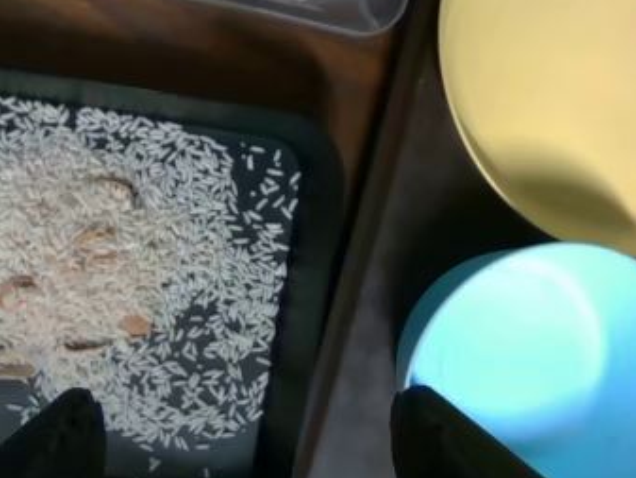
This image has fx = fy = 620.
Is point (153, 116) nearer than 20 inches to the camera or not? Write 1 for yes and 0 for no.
1
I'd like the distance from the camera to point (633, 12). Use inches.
About 10.8 inches.
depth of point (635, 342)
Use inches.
Estimated at 10.9 inches.
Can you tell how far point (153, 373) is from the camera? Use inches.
Approximately 10.3 inches.
